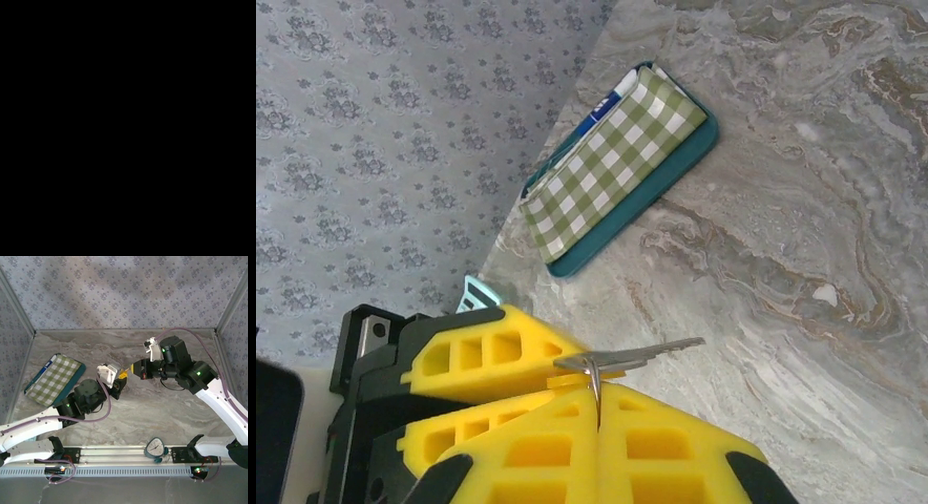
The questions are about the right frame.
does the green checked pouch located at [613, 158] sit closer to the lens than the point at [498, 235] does Yes
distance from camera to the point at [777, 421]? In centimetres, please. About 36.5 centimetres.
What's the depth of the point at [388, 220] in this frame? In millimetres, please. Estimated at 664 millimetres.
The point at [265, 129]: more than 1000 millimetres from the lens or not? No
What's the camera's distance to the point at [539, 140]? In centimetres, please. It's about 80.0 centimetres away.
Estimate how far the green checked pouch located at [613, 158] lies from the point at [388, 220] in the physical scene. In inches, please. About 14.9 inches, straight-line.
